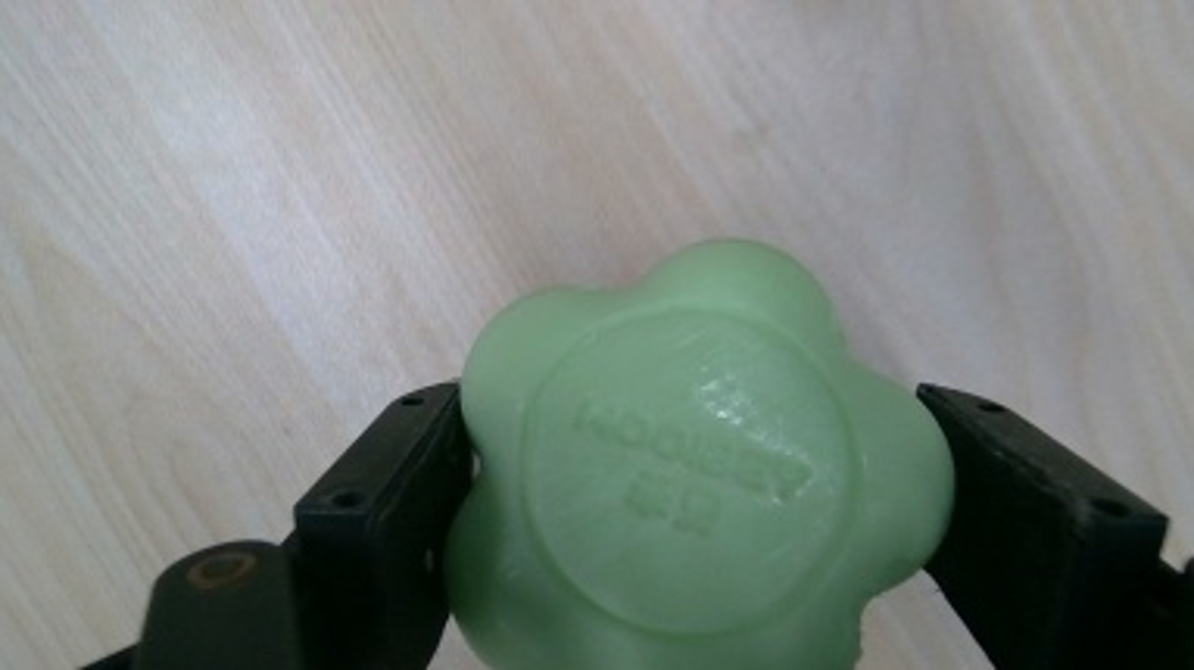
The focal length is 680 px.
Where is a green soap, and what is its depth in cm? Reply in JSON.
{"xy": [712, 493], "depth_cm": 6.3}
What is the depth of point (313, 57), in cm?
14.3
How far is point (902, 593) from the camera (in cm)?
15.5
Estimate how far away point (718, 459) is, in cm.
6.4
